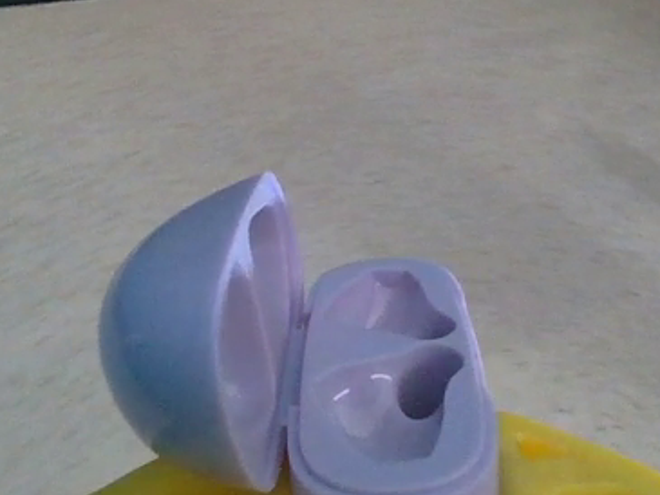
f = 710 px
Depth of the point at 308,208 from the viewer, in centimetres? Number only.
45.9
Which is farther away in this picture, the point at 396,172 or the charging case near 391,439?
point at 396,172
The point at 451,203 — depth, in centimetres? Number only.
48.4
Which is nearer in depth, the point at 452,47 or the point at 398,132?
point at 398,132
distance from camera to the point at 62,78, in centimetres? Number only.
50.1
